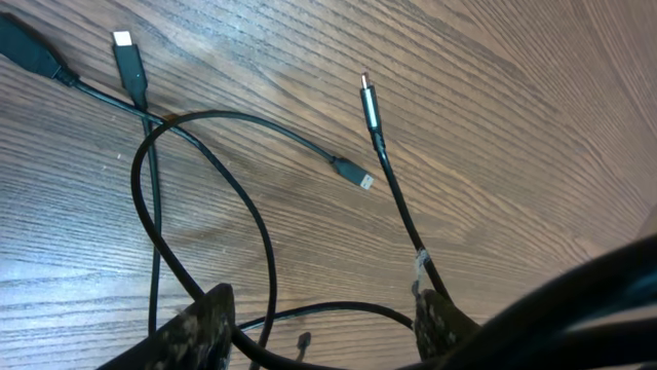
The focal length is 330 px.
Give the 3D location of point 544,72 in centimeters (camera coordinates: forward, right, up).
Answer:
(35.5, 23.1, 12.1)

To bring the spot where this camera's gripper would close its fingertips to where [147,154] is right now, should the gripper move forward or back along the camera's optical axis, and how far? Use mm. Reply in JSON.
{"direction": "forward", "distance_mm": 110}

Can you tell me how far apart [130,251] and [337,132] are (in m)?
0.168

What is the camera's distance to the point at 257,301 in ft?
0.941

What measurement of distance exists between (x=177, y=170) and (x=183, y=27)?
8.7cm

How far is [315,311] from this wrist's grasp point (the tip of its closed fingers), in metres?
0.247

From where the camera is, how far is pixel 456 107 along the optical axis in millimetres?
313

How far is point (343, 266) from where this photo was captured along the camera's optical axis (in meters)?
0.320

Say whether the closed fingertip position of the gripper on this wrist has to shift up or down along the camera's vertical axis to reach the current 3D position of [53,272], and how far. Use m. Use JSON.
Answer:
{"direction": "down", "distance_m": 0.020}

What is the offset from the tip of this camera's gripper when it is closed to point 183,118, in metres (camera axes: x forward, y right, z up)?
(0.110, -0.089, 0.075)

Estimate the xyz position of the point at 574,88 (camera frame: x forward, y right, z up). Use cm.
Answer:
(39.2, 29.0, 11.4)

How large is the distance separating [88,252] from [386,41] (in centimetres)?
25.2

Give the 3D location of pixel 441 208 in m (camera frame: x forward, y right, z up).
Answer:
(0.356, 0.120, -0.024)

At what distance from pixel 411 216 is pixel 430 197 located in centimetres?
2.8

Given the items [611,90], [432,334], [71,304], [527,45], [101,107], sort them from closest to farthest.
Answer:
[432,334], [101,107], [71,304], [527,45], [611,90]

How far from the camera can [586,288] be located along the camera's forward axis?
5.2 cm

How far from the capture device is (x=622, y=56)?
0.414m

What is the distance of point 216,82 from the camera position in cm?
20.9

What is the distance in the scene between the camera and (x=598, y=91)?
41.9 cm

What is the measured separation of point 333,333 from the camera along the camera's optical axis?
0.348 meters

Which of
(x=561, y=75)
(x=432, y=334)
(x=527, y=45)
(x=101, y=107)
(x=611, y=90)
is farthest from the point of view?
(x=611, y=90)

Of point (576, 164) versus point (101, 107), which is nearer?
point (101, 107)

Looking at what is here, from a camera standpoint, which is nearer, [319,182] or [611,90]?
[319,182]

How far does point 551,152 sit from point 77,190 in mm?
487

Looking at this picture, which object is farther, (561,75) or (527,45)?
(561,75)

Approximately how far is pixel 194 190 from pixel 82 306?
0.348 ft

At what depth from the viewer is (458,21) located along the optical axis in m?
0.278
